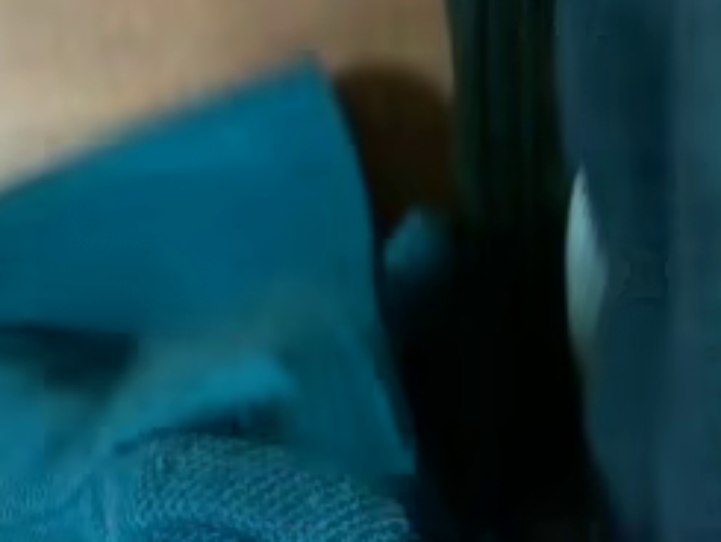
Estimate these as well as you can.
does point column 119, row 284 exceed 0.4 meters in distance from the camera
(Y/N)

N

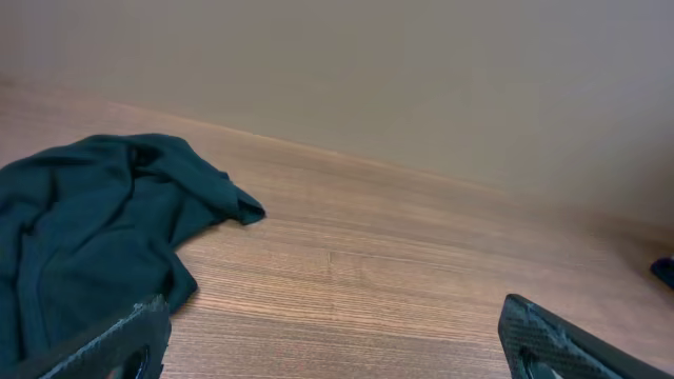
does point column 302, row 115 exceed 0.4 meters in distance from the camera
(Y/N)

Y

